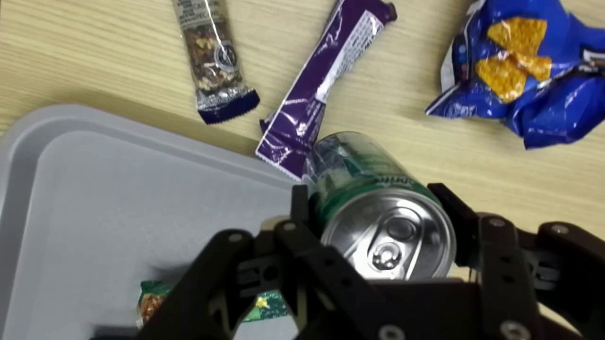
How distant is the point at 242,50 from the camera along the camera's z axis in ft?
0.840

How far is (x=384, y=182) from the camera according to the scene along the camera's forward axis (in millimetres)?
134

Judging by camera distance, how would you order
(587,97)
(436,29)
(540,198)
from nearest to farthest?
1. (587,97)
2. (436,29)
3. (540,198)

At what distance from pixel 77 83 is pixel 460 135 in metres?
0.297

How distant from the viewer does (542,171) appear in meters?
0.298

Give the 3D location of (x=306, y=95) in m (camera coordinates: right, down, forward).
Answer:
(0.001, -0.047, 0.229)

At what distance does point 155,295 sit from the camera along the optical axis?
10.57 inches

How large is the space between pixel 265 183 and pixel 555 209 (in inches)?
10.14

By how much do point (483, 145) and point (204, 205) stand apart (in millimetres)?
235

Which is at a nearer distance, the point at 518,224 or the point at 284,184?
the point at 284,184

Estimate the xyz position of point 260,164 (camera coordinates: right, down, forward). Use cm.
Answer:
(-3.4, -0.1, 25.9)

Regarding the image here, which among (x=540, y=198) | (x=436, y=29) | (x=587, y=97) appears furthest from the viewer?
(x=540, y=198)

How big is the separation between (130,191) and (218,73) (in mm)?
117

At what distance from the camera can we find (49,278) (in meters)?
0.279

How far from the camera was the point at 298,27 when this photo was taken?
10.07 inches

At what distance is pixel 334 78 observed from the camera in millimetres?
229

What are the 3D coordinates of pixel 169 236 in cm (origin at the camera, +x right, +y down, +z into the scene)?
(-11.1, 5.7, 28.0)

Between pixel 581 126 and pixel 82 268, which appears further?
pixel 82 268

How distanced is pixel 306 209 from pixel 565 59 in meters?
0.206

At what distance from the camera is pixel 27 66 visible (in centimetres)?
24.6

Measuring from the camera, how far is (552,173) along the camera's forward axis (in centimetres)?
29.9

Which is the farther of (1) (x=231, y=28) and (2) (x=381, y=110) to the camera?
(2) (x=381, y=110)

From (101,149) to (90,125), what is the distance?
2.1 cm
